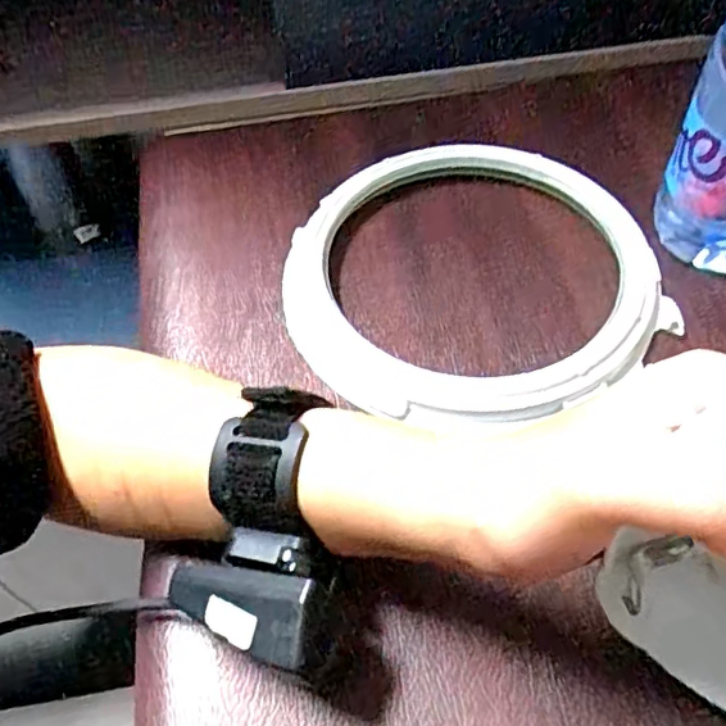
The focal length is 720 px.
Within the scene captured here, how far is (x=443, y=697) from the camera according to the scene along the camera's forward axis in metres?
0.282

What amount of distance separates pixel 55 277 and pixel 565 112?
17.71 inches

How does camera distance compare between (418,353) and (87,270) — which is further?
(87,270)

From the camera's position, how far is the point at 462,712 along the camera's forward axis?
0.915ft

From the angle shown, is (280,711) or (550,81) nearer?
(280,711)

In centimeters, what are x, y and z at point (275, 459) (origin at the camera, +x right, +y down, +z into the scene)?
(-3.1, 3.4, 25.1)

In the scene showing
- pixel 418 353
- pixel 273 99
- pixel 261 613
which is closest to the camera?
pixel 261 613

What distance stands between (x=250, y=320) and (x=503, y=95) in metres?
0.284

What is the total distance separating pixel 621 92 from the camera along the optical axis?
56.1cm

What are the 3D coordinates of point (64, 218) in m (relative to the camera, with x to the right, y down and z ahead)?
(-0.243, -0.118, 0.589)

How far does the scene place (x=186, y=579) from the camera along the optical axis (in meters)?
0.271

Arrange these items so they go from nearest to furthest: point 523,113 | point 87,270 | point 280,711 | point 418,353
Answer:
point 280,711, point 418,353, point 523,113, point 87,270

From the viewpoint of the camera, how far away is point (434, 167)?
1.468 feet

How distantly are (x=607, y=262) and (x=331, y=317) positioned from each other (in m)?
0.158

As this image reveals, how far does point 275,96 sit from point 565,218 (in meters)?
0.219

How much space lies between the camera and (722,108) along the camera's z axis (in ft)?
1.128

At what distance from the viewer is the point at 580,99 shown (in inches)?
22.03

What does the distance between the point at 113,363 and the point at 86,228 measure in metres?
0.326

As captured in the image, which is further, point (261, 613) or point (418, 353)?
point (418, 353)

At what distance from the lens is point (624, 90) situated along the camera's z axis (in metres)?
0.559

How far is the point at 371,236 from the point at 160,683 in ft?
0.868

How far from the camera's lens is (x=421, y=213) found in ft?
1.456

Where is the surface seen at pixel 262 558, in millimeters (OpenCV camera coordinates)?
(-37, 71, 262)
